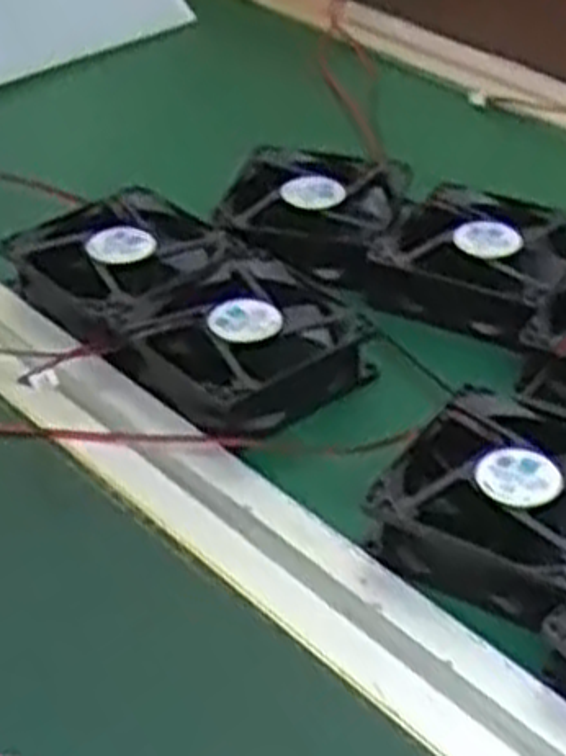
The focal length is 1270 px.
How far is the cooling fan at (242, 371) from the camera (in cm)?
51.5
